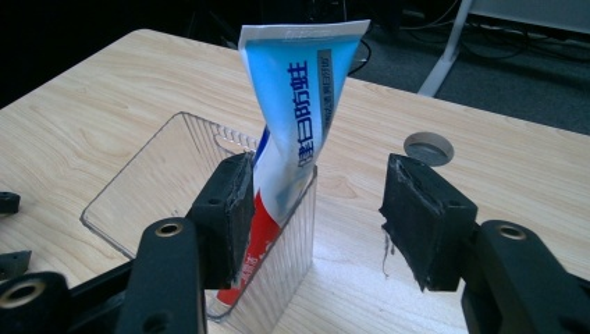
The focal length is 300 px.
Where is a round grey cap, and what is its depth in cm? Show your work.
Location: (427, 148)
Opposite edges: (407, 138), (452, 158)
Size in pixels = √((452 − 407)² + (158 − 138)²) = 49 px
Real size ≈ 4.9 cm
Depth = focal length × real size ÷ size in pixels = 300 × 4.9 ÷ 49 = 30.0 cm
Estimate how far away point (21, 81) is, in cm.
65.8
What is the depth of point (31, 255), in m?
0.276
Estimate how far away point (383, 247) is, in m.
0.252
